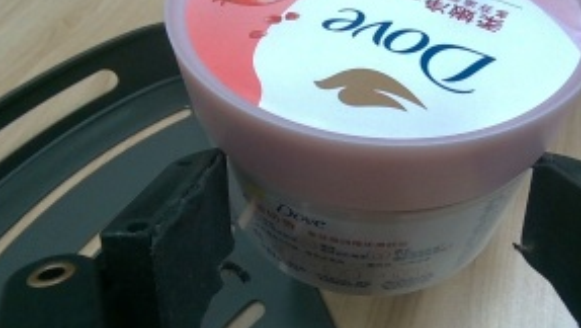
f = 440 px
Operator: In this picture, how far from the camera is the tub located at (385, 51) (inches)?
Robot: 3.0 inches
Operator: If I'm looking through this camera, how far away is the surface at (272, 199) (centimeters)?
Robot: 8.8 centimeters
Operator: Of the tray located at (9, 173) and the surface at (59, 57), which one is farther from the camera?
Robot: the surface at (59, 57)
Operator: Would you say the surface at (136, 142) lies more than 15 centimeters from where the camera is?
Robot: yep
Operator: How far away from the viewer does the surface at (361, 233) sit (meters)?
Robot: 0.085 meters
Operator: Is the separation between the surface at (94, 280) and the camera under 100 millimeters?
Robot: yep
